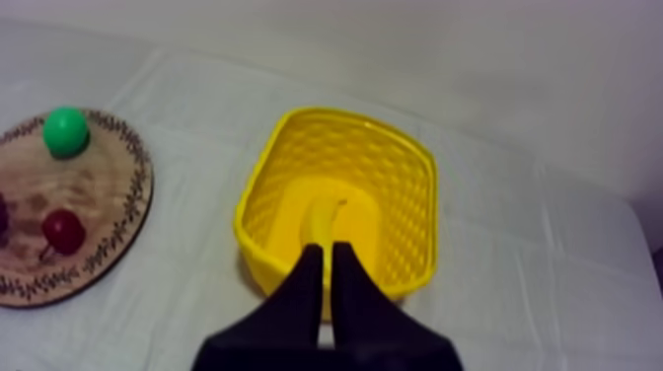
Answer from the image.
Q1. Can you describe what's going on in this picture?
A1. A dark two-fingered gripper reaches toward a yellow woven-look basket with a yellow, banana-like object inside. To the left, a round wooden board with a dark patterned border holds a green ball-like object and a red, cherry-like one, with another dark reddish item at the photo's edge. Everything sits on a pale, creased covering near a plain wall.

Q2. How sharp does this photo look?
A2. Soft and rather blurry

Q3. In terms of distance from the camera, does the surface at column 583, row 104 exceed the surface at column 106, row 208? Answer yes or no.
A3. Yes

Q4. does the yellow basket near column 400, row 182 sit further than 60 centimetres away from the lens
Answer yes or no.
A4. No

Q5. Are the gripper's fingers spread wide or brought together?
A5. Nearly closed, with just a narrow gap

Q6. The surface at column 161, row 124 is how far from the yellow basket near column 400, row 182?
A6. 32.9 centimetres

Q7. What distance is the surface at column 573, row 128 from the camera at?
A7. 58.6 centimetres

